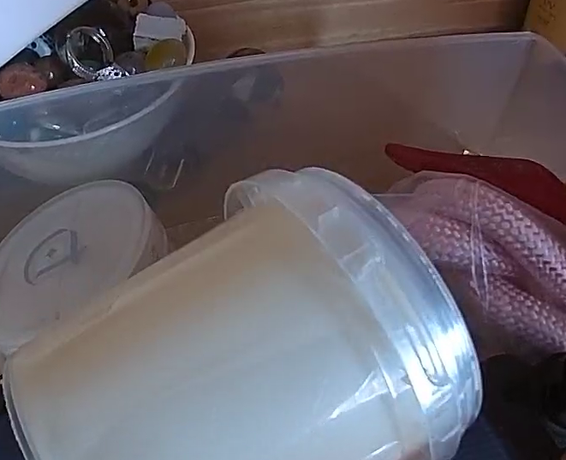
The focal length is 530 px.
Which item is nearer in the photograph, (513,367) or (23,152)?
(513,367)

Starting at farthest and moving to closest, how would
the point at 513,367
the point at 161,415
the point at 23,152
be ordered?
the point at 23,152, the point at 513,367, the point at 161,415

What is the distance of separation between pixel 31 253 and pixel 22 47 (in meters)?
0.076

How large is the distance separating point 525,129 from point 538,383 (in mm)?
162

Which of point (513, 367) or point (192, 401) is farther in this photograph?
point (513, 367)

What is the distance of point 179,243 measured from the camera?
20.8 centimetres

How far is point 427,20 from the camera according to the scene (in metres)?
0.328

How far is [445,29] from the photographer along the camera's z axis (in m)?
0.339

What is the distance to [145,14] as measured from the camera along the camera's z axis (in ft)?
0.674

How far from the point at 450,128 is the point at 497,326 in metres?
0.135

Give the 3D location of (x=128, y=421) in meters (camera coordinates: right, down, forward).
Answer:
(-0.023, 0.029, 0.073)

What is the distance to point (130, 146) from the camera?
17.9cm

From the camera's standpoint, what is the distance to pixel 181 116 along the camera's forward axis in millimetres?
176

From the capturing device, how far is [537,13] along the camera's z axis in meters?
0.318

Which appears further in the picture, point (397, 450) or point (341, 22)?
point (341, 22)

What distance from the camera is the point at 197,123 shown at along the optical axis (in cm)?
18.1

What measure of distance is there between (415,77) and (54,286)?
150 millimetres

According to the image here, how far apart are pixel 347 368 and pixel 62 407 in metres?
0.045

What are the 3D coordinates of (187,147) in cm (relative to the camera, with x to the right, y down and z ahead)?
(-3.5, -3.0, 18.9)

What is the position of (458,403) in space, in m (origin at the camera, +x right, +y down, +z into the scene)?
(0.031, 0.031, 0.086)

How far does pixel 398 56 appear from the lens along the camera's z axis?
18.4cm

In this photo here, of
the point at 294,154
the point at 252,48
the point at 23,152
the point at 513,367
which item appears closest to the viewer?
the point at 513,367

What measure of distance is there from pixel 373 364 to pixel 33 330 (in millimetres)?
96
